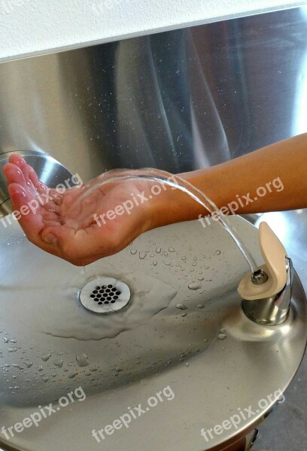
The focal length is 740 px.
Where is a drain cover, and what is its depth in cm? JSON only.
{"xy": [104, 295], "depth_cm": 74.1}
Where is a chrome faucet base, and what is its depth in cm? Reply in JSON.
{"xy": [272, 304], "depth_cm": 66.5}
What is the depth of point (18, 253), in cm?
76.7
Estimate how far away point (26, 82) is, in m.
0.828
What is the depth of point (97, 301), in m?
0.734
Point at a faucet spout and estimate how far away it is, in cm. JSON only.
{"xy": [269, 283], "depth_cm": 66.6}
